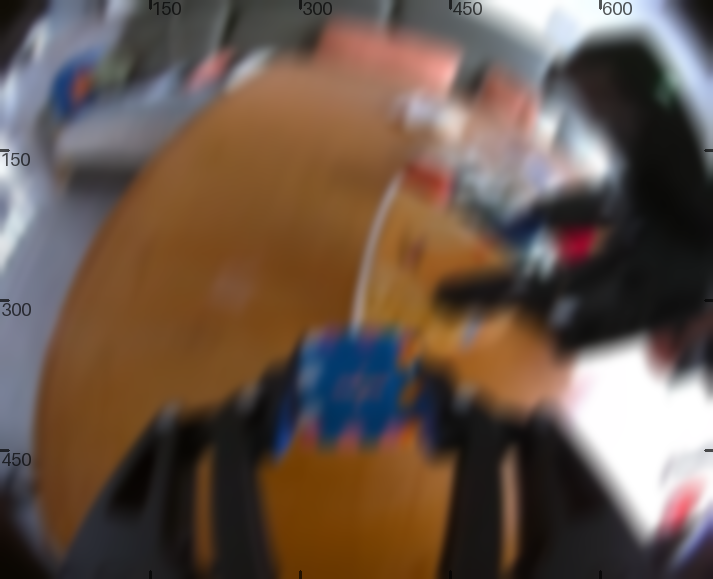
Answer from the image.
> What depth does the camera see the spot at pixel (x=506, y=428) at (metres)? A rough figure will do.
0.06 meters
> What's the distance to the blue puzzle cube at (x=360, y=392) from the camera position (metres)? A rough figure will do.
0.08 meters
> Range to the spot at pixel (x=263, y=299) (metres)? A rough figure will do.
0.16 meters
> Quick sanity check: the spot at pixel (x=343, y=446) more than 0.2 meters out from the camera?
no
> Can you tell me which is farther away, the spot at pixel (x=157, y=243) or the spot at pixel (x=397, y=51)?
the spot at pixel (x=397, y=51)
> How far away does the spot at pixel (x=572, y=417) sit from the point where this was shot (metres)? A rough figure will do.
0.16 meters
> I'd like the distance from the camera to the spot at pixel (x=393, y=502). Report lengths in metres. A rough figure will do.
0.11 meters
